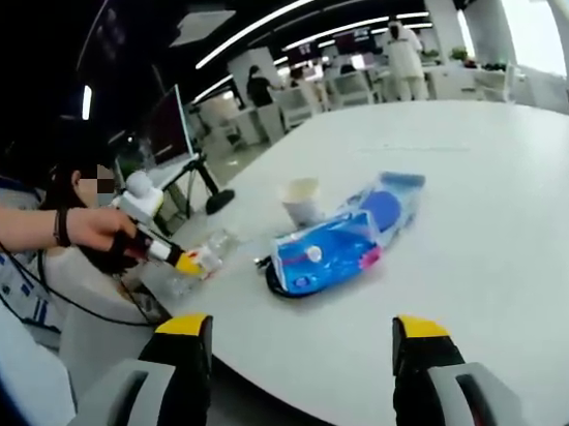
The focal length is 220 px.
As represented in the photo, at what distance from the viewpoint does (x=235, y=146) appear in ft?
13.854

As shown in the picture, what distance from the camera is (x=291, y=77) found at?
8.351 ft

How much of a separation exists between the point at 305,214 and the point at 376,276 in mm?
135

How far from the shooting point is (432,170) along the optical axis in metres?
0.370

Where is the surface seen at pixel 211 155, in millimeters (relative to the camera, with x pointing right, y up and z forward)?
(-1526, 1192, 4291)

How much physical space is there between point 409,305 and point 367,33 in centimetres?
344.5

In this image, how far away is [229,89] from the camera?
13.704ft

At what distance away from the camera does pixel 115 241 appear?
278mm

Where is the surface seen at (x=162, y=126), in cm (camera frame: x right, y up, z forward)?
(-43.0, 30.2, 64.3)

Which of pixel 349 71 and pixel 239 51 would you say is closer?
pixel 349 71

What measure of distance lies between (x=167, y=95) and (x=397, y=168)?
701 mm

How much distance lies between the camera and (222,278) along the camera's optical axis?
0.362m

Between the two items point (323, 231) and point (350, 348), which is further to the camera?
point (323, 231)

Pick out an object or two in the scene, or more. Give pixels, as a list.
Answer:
- bottle [213,250]
- cup [302,200]

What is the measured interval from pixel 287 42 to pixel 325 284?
4.813m

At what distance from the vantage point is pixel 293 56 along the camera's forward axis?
9.552ft

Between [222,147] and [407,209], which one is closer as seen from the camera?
[407,209]

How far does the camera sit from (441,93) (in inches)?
80.07
